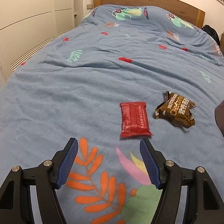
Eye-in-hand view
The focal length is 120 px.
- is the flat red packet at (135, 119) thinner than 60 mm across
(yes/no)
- yes
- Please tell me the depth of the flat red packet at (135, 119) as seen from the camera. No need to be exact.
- 203 mm
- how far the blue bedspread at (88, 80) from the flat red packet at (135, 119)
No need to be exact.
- 152 mm
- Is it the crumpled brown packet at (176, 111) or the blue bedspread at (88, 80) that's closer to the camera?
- the crumpled brown packet
